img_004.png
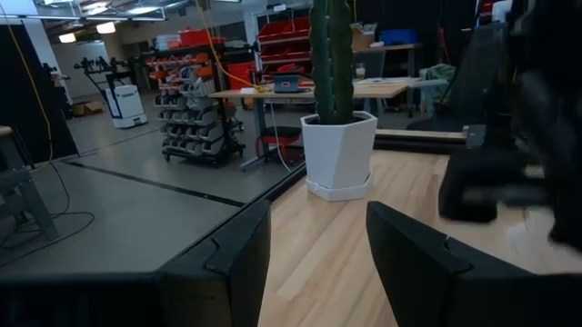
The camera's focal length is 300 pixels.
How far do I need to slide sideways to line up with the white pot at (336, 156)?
2.5 inches right
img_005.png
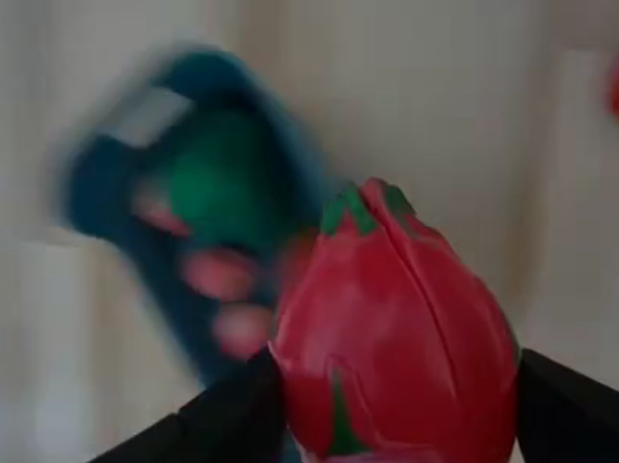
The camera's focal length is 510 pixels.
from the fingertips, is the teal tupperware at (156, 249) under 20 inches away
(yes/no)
yes
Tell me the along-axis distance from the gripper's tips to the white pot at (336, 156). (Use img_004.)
roughly 14.9 inches
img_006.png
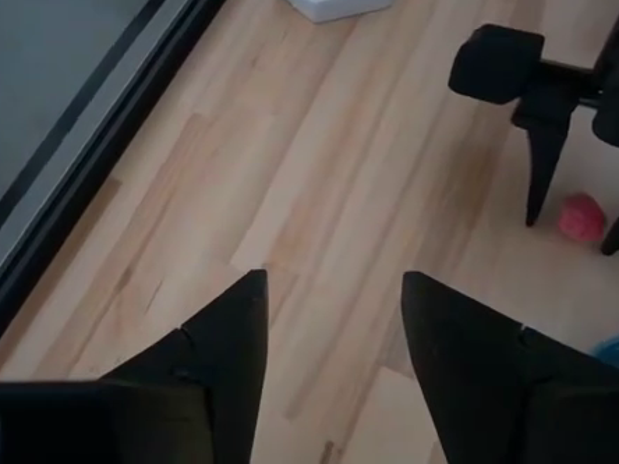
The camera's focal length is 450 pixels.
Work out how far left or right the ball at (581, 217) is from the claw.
6.2 inches right
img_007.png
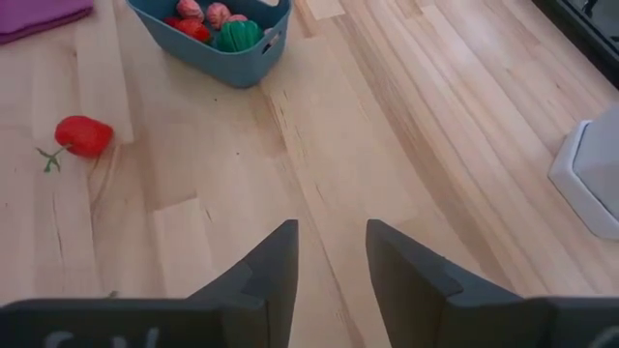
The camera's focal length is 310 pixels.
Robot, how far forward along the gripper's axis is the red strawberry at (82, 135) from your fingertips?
roughly 7.1 inches
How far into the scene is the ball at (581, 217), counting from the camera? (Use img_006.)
roughly 10.4 inches
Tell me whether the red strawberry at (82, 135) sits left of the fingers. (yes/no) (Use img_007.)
yes
